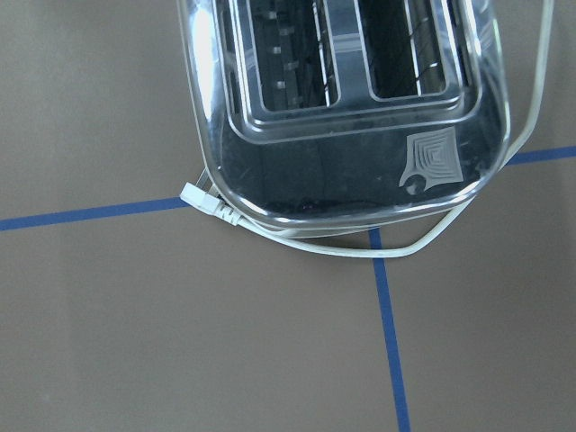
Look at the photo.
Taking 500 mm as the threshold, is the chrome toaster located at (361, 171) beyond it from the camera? No
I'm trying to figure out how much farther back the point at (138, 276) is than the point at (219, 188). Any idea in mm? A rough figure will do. By about 175 mm.
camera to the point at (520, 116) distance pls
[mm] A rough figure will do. It's about 388 mm away.
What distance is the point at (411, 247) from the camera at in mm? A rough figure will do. Roughly 375 mm.
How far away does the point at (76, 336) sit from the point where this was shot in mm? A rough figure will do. Looks like 373 mm.
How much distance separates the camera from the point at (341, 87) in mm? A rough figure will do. About 201 mm.
